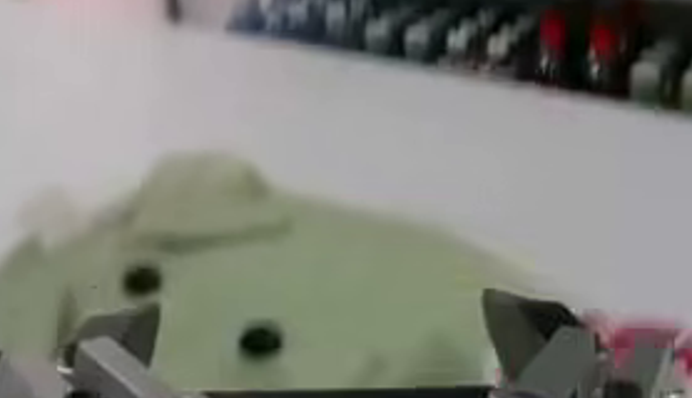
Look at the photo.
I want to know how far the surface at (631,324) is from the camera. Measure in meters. That's 0.315 meters.
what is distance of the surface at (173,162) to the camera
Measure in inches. I'd estimate 16.0 inches.
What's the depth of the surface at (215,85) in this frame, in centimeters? Roughly 53.8 centimeters.
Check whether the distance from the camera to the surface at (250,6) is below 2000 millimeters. Yes.
